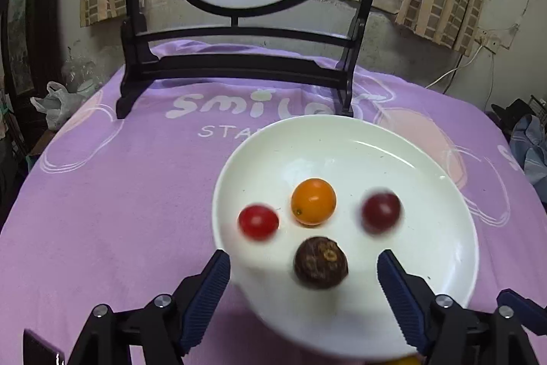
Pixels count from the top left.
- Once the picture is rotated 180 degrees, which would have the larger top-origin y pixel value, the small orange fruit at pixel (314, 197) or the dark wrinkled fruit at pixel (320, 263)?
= the small orange fruit
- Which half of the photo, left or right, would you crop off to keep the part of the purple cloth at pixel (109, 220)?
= right
